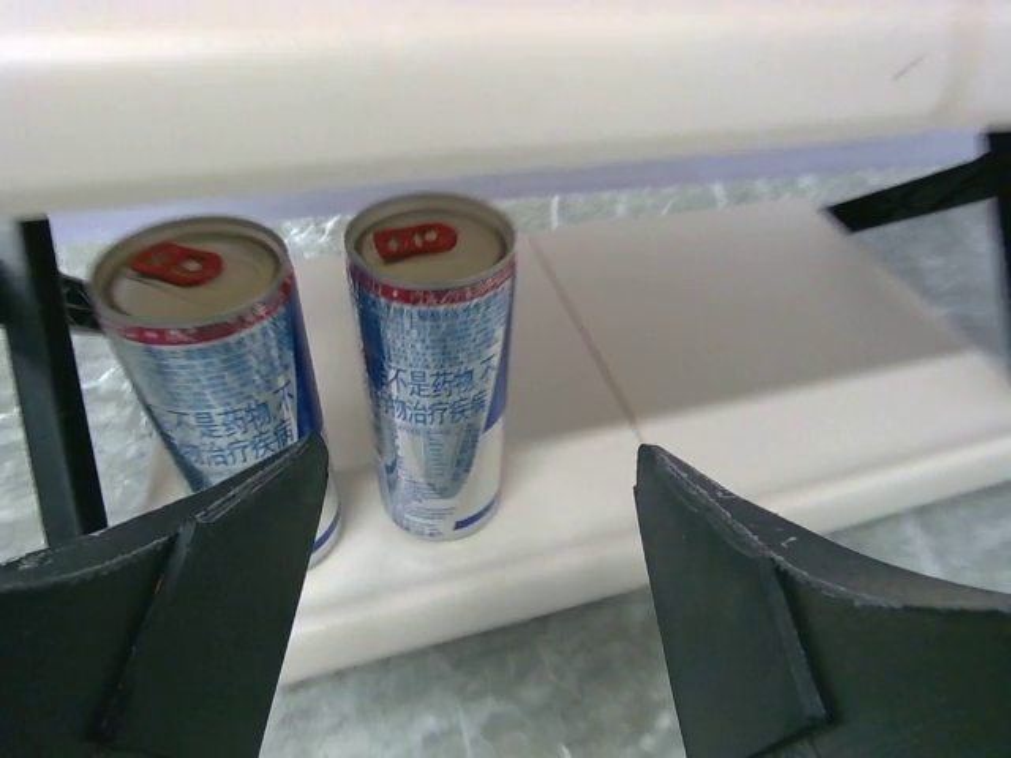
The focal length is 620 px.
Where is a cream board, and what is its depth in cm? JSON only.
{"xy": [735, 338], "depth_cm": 36.3}
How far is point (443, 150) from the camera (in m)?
0.103
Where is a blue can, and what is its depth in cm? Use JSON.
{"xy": [430, 256], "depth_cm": 18.1}
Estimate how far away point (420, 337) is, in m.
0.183
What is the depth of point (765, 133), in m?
0.118
